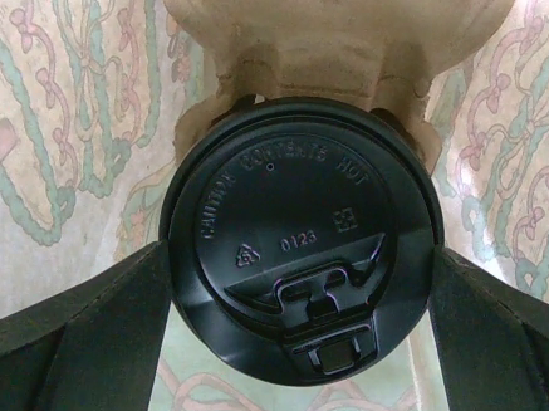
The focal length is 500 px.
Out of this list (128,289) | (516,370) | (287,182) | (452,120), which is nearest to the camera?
(516,370)

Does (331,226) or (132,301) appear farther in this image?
(331,226)

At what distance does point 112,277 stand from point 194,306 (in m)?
0.031

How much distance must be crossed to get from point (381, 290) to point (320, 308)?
1.8 centimetres

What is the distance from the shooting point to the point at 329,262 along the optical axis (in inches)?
5.47

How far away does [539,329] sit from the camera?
3.11 inches

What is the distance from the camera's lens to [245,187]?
13.7cm

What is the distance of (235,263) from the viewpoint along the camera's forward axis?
140mm

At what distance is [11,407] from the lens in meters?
0.069

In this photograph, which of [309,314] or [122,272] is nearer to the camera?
[122,272]

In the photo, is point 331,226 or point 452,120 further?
point 452,120

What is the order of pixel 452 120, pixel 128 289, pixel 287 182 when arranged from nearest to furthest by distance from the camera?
1. pixel 128 289
2. pixel 287 182
3. pixel 452 120

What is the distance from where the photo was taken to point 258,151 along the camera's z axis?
135 mm

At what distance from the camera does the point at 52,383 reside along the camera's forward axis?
0.079 meters

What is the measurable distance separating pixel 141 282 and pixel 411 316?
7.4 cm

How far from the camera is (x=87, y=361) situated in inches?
3.59

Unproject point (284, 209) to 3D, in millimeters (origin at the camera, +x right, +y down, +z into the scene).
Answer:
(3, 1, 137)

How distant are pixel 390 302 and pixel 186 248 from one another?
0.194 ft

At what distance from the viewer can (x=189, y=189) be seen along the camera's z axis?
0.452ft

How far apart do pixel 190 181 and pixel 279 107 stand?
32mm

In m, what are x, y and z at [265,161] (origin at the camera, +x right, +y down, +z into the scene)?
(-0.002, -0.012, 0.135)

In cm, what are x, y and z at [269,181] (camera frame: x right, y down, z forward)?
(-0.1, -0.7, 13.5)
